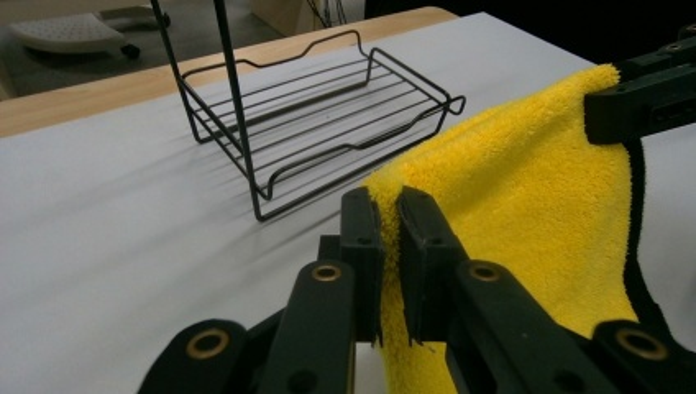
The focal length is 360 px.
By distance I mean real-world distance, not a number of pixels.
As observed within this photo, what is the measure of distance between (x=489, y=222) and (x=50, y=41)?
5.947ft

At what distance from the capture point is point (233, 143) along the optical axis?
0.222 m

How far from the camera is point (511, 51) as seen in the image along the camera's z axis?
20.34 inches

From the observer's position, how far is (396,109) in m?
0.381

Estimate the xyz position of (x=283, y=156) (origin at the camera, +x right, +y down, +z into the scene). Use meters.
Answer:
(-0.057, -0.035, 0.310)

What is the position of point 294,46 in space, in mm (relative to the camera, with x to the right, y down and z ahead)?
(-74, -206, 486)

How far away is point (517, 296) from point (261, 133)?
0.298 m

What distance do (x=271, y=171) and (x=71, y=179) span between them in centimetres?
14.9

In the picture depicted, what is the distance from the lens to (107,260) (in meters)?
0.226

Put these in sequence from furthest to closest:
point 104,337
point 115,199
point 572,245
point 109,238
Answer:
point 115,199
point 109,238
point 104,337
point 572,245

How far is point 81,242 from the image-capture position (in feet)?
0.762

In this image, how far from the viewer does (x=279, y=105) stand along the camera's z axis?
36.3 centimetres

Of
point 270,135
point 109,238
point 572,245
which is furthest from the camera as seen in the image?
point 270,135

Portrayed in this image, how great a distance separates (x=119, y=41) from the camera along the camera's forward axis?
4.755ft

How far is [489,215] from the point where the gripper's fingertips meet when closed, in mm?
55

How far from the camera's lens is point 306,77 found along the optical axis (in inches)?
15.93

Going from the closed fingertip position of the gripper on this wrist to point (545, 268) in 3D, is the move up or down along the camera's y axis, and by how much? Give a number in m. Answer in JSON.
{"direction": "down", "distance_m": 0.023}

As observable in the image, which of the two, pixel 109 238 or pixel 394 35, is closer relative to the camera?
pixel 109 238

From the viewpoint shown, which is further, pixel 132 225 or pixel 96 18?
pixel 96 18

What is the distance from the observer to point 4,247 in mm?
224

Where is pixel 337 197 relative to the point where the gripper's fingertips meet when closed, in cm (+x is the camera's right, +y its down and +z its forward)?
(-1.9, -0.7, 17.0)

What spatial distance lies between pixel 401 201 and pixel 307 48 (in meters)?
0.418

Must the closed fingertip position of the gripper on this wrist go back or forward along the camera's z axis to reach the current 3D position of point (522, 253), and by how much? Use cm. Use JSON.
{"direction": "forward", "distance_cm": 3.7}

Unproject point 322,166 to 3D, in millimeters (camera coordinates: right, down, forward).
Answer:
(-22, -26, 307)

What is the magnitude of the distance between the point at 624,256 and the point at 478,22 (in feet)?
1.780

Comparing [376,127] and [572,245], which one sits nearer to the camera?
[572,245]

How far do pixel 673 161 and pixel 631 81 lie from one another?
0.307m
